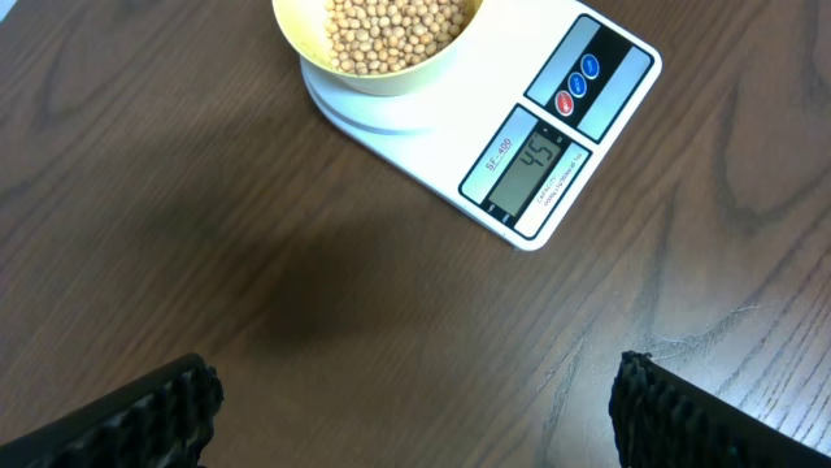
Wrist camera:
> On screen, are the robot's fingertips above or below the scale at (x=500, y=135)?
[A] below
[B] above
A
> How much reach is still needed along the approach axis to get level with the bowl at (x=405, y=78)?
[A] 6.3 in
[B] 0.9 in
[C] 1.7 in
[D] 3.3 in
A
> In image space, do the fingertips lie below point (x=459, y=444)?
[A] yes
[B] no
B
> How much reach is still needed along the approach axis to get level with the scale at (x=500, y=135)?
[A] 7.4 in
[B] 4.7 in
A
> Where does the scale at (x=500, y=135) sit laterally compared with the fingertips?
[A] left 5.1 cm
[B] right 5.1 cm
B
